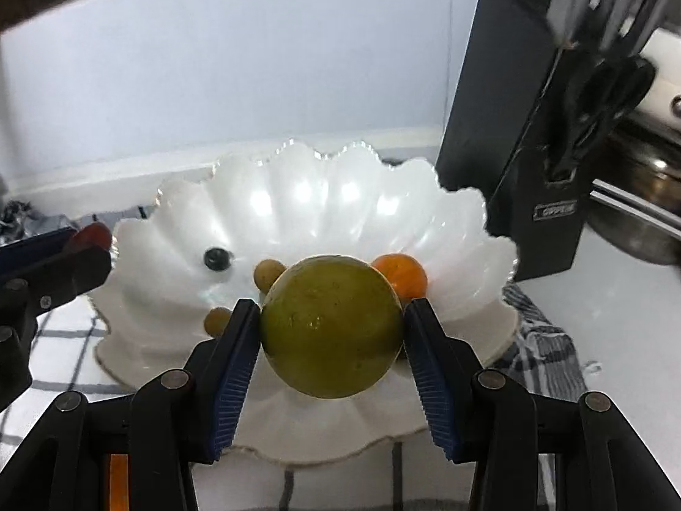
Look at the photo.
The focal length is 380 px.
<question>Edge to edge, how wide is the green lime at x=331, y=325 (centimetres)?</question>
<answer>The green lime at x=331, y=325 measures 4.4 centimeters across.</answer>
<question>Tell me the distance from the viewpoint to the green lime at x=331, y=325. I need it in centimetres.</question>
<answer>The image puts the green lime at x=331, y=325 at a depth of 10.3 centimeters.</answer>
